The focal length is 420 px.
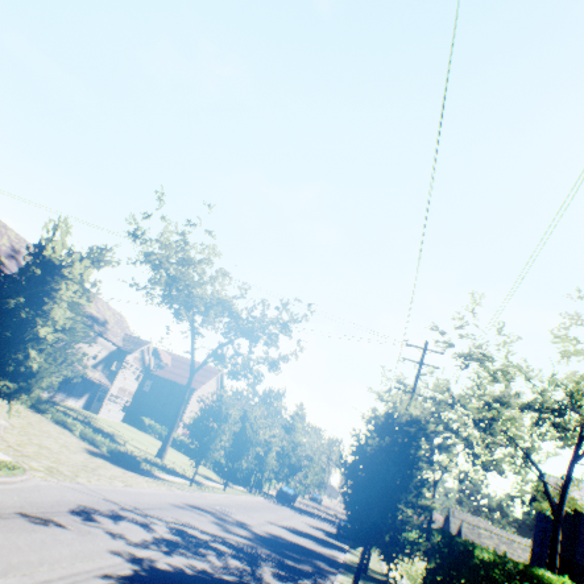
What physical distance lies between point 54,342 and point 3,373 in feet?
5.27

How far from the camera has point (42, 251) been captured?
39.5 ft

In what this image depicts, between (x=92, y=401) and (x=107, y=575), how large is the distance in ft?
120

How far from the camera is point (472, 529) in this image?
187 ft

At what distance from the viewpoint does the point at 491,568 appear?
19.9m

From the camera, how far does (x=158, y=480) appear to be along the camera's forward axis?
22.2m

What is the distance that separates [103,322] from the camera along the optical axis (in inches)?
1614

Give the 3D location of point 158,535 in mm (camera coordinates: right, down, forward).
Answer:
(-3912, 7177, 11485)

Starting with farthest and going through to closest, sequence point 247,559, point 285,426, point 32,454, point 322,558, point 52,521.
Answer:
point 285,426 → point 322,558 → point 32,454 → point 247,559 → point 52,521

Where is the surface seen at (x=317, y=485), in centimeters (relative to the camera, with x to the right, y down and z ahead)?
(433, 3548, 7417)

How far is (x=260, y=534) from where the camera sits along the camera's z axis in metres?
18.6

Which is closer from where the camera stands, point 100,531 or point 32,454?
point 100,531

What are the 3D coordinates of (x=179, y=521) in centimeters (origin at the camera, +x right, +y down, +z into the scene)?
(-414, 848, 1452)

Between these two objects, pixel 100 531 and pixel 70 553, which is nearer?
pixel 70 553

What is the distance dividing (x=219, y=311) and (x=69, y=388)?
50.1 ft

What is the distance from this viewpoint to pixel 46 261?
1168cm

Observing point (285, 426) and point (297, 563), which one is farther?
point (285, 426)

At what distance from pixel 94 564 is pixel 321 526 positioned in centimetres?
3103

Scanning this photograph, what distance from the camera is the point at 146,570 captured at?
8.51 m

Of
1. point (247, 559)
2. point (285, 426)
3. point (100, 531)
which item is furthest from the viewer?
point (285, 426)

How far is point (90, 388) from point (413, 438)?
35644 millimetres

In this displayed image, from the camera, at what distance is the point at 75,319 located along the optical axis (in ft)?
39.4

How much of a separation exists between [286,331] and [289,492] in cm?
2036
